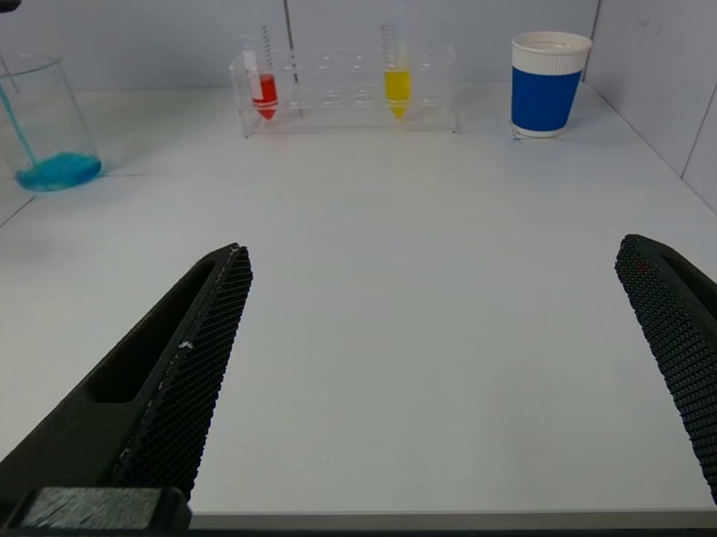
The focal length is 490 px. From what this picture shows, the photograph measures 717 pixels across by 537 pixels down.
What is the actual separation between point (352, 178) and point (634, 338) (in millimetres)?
278

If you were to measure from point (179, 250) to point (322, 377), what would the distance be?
177 millimetres

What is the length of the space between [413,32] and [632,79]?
27.9 cm

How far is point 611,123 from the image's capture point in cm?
53.1

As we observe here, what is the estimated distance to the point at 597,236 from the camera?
360 millimetres

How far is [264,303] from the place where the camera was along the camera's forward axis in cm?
32.6

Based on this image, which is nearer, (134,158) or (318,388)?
(318,388)

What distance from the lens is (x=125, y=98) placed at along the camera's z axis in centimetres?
68.9

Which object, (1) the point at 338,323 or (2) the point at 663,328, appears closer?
(2) the point at 663,328

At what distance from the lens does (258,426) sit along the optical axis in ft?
0.823

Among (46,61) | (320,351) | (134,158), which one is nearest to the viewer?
(320,351)

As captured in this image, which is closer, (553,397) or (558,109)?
(553,397)

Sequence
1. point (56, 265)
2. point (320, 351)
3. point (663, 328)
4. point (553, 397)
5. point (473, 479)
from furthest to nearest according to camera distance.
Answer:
point (56, 265), point (320, 351), point (553, 397), point (473, 479), point (663, 328)

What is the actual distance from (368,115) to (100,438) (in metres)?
0.518

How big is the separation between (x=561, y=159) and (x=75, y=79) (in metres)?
0.664

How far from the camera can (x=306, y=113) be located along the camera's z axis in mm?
580

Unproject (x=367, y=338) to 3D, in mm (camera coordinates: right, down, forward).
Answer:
(6, 43, 294)

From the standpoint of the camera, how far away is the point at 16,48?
0.693m

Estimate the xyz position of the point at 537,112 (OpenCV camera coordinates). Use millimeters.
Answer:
(184, -160, 488)

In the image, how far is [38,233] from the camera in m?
0.417

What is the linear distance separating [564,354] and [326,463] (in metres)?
0.146

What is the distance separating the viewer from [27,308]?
34.0 centimetres

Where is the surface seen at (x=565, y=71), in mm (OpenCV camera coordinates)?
(199, -190, 454)
